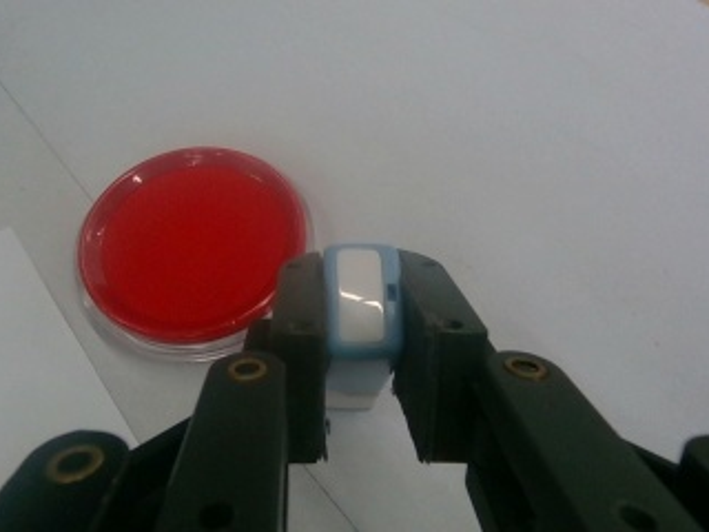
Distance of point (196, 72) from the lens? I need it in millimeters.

217 mm

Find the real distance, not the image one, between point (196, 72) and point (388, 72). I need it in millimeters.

89 mm

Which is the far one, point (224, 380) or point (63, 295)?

point (63, 295)

